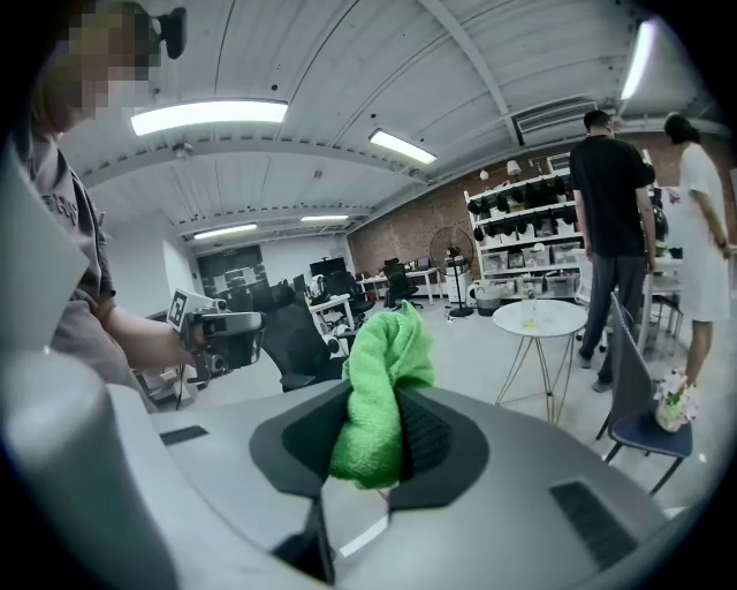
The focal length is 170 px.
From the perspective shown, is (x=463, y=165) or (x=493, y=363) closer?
(x=493, y=363)

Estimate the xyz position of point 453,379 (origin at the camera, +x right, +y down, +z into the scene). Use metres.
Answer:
(0.718, 0.749, 1.394)

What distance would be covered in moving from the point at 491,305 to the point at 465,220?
1922 mm

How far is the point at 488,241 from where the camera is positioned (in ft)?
8.228

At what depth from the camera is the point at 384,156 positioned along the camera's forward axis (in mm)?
2481

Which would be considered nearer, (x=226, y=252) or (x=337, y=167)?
(x=337, y=167)

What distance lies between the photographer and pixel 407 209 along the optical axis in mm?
4173

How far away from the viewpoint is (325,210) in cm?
406.7

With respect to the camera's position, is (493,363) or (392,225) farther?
(392,225)

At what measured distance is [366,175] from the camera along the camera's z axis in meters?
3.015

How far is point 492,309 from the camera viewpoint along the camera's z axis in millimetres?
2316

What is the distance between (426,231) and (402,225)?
750mm

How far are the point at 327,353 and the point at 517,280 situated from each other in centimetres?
286.0

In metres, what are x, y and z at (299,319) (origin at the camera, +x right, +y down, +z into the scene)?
(-0.546, 0.179, 1.246)

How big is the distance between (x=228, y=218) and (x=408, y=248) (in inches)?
166.04

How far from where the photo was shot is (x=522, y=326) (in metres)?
0.644

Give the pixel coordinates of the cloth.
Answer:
[386,353]

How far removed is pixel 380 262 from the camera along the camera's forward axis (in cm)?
539.8
